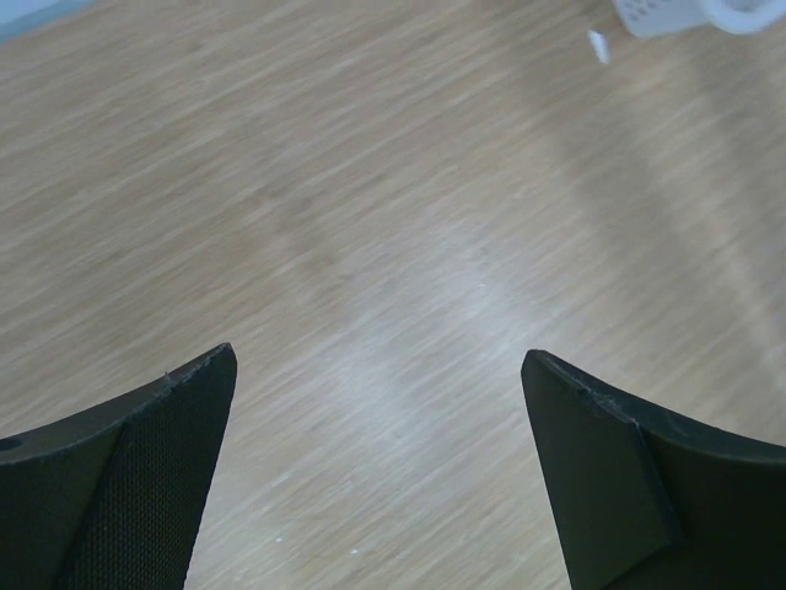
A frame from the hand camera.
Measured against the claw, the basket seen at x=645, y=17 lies right.
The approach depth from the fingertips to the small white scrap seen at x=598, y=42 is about 14 inches.
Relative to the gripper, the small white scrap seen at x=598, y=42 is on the right.
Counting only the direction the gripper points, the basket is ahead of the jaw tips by 13 inches.
